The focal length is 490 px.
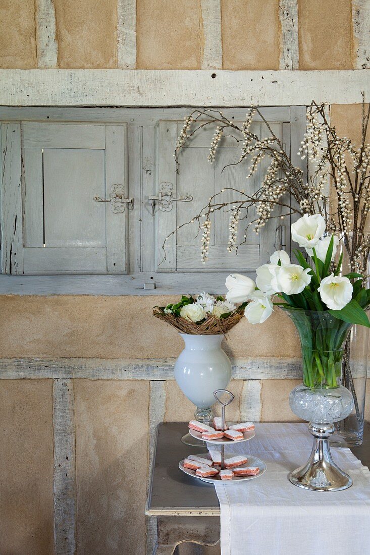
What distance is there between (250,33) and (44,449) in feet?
6.10

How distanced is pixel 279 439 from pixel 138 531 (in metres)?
0.72

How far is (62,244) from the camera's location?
6.50 ft

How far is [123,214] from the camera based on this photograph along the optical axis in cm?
198

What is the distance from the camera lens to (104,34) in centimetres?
194

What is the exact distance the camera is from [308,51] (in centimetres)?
196

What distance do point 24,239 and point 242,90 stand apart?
1059 mm

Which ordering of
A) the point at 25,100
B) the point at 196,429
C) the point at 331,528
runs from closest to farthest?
the point at 331,528 < the point at 196,429 < the point at 25,100

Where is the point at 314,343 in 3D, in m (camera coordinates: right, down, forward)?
(0.36, 0.18, 1.37)

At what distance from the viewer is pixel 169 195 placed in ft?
6.49

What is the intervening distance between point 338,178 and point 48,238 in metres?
1.17

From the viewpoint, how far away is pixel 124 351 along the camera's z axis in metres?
1.98

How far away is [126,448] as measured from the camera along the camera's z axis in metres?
1.99

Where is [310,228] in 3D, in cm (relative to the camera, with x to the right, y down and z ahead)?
(33, -13, 130)

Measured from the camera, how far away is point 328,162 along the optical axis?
1.92m

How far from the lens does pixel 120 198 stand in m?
1.97

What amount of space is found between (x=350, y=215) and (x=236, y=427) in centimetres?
85

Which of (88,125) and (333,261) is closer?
(333,261)

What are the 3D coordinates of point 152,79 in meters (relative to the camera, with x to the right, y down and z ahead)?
(-0.13, -0.78, 1.95)

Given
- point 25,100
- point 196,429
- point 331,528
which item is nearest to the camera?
point 331,528

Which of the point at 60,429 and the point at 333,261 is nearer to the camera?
the point at 333,261

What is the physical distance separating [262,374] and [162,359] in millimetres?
411

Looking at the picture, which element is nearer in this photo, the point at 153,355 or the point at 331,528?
the point at 331,528
